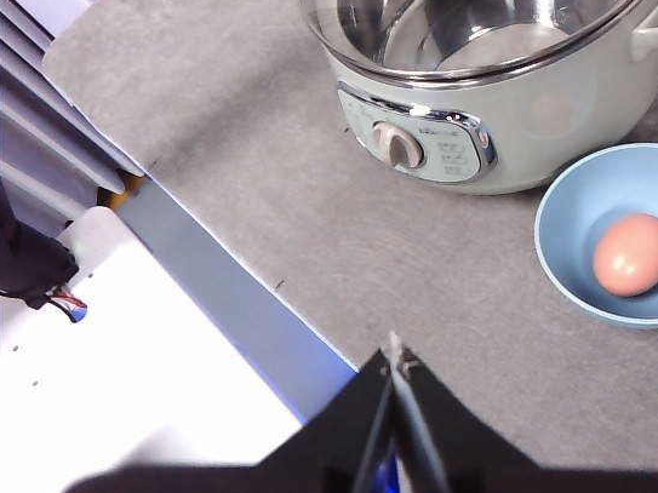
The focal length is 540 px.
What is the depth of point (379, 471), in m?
0.107
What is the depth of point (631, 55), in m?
0.321
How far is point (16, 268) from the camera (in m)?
0.479
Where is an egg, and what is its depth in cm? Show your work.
Location: (633, 253)
Edge pixels: (613, 293), (652, 216)
Size in the image = sqrt((652 - 613)**2 + (293 - 216)**2) = 86 px
True size ~ 5.5 cm
Depth = focal length * true size / size in the image = 540 * 5.5 / 86 = 34.5 cm
